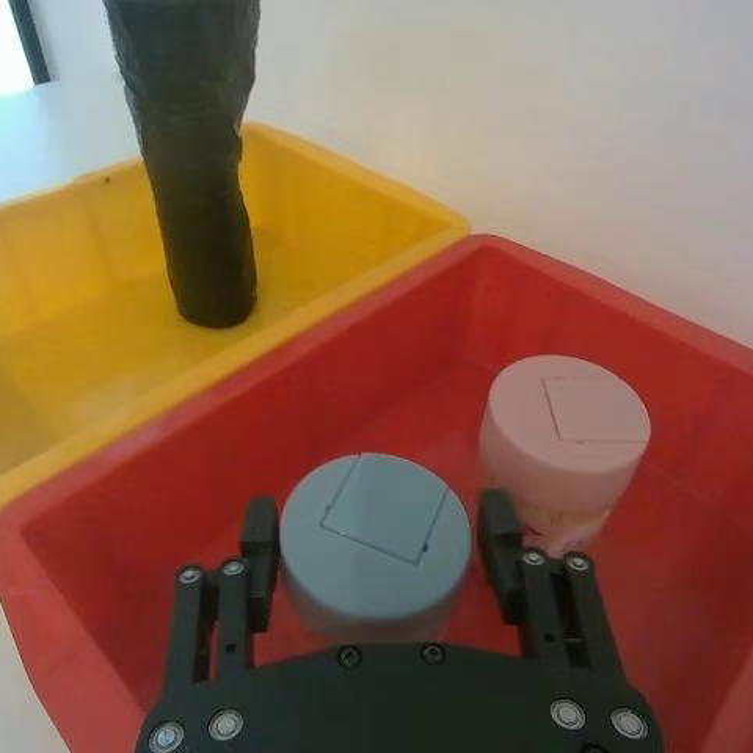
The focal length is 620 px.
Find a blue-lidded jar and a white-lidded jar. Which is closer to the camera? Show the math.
Blue-lidded jar: pixel (375, 542), depth ≈ 15.7 cm
White-lidded jar: pixel (562, 441), depth ≈ 18.3 cm
Depths: 15.7 < 18.3
Closer to the camera: blue-lidded jar
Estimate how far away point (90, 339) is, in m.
0.344
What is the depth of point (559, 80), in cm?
30.6
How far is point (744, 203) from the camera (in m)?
0.275
